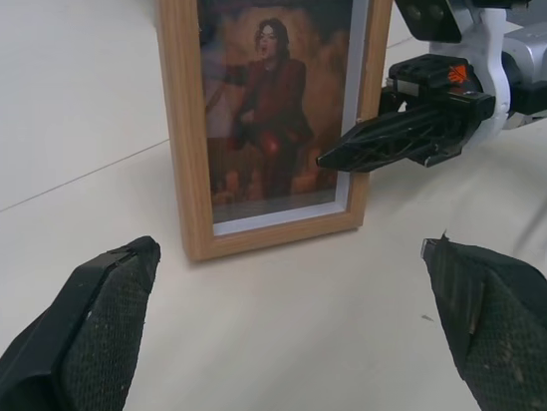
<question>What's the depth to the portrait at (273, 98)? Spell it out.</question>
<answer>Twenty-one centimetres</answer>
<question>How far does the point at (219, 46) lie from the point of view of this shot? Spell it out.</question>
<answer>Eighteen centimetres</answer>
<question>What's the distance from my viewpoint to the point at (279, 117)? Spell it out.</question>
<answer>Twenty-one centimetres</answer>
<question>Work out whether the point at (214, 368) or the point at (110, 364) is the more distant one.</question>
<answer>The point at (214, 368)</answer>
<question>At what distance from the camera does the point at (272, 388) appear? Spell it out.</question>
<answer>Eighteen centimetres</answer>
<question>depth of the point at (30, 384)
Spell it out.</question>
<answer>Five centimetres</answer>
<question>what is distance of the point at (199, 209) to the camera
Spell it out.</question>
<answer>Twenty-one centimetres</answer>
